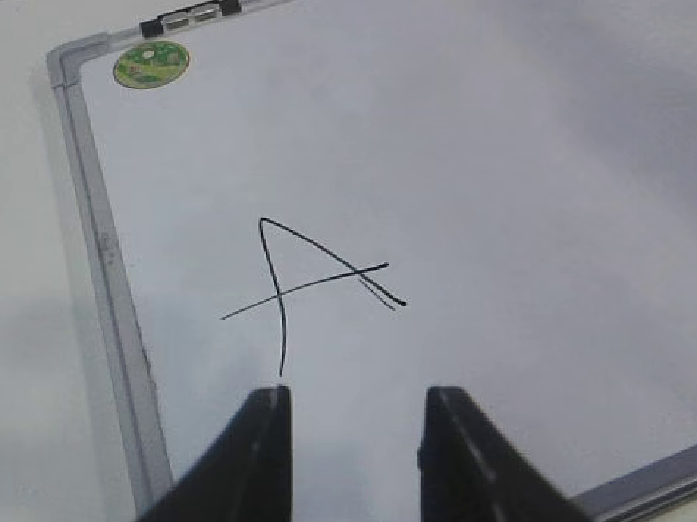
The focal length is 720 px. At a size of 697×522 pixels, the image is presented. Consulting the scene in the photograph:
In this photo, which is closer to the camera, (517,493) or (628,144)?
(517,493)

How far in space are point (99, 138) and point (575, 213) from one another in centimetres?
26.2

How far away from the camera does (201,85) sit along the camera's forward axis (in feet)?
1.41

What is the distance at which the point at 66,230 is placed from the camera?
0.38 metres

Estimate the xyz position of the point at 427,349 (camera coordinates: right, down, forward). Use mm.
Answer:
(35, 39, 316)

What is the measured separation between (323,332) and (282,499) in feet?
0.72

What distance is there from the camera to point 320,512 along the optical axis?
0.28 metres

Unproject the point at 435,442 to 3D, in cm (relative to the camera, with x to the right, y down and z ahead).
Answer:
(1.3, 2.6, 10.5)

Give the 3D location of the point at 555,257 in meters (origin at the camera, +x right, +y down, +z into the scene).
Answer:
(0.097, -0.002, 0.339)

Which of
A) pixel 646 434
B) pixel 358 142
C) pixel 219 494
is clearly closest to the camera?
pixel 219 494

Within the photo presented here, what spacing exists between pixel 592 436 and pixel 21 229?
0.978ft

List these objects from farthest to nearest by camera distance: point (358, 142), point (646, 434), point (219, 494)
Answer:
1. point (358, 142)
2. point (646, 434)
3. point (219, 494)

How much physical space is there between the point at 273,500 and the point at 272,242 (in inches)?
10.42

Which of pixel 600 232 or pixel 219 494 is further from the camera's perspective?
pixel 600 232

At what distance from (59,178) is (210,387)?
0.550ft

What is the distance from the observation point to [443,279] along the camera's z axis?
336 mm

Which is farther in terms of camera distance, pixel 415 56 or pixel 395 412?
pixel 415 56

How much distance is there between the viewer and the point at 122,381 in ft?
1.06

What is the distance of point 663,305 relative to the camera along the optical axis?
1.047 ft

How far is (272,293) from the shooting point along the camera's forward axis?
0.34 meters

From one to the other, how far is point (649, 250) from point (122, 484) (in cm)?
25.5

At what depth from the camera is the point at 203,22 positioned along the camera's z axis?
1.516 feet

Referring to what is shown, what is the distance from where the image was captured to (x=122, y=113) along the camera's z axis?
41.8 cm
